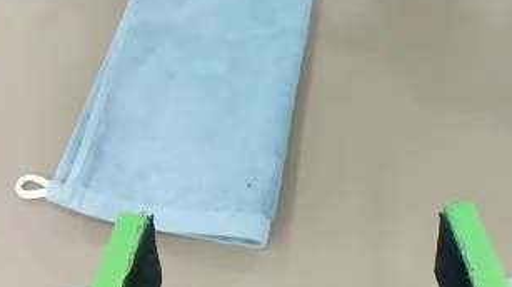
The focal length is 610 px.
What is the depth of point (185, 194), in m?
0.44
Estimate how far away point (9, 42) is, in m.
0.52
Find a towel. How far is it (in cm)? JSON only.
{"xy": [182, 132], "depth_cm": 47.0}
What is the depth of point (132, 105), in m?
0.48
